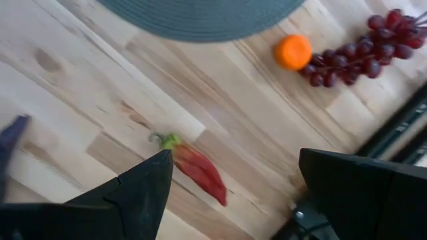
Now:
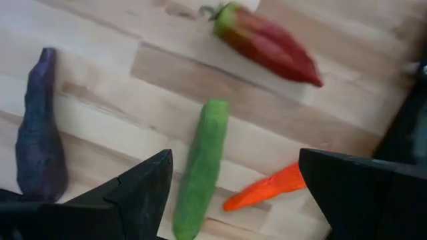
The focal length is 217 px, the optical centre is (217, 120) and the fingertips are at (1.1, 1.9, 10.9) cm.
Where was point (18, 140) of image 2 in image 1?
out of view
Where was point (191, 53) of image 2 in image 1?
[140, 151]
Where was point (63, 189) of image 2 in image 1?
out of view
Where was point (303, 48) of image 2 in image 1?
[218, 179]
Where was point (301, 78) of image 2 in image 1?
[213, 195]
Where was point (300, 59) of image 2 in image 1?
[214, 185]
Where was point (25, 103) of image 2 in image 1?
out of view
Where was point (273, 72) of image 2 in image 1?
[196, 184]
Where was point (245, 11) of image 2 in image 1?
[184, 147]
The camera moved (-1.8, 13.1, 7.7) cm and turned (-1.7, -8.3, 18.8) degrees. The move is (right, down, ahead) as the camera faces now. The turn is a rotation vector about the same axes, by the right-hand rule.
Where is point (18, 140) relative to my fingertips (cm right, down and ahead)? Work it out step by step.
Same point in image 1: out of view, so can't triangulate
Depth ≈ 21.5 cm
Right of the camera ≈ -20.1 cm
Down from the camera ≈ 2.0 cm
Offset = (right, down, depth) − fingertips = (-20.1, 2.0, 21.5) − (1.1, 1.9, 10.9) = (-21.2, 0.1, 10.6) cm
Between the fingers? no
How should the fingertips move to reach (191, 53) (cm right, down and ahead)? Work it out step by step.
Same point in image 1: (140, 151)
Lens distortion: small
Corrected for the turn = (140, 151) rotated by (1.7, 8.3, -18.8) degrees = (186, 161)
Parallax in y = 161 − 53 = 108 px
Pixels from centre = 161 − 120 = 41 px
Depth = (focal length × move down − pixels from centre × move ahead) ÷ parallax = (217 × 13.1 − 41 × 7.7) ÷ 108 = (2842.7 − 315.7) ÷ 108 = 2527 ÷ 108 = 23.4 cm
Right of the camera ≈ -2.9 cm
Down from the camera ≈ -7.3 cm
Offset = (right, down, depth) − fingertips = (-2.9, -7.3, 23.4) − (1.1, 1.9, 10.9) = (-4.0, -9.2, 12.5) cm
Between the fingers? no
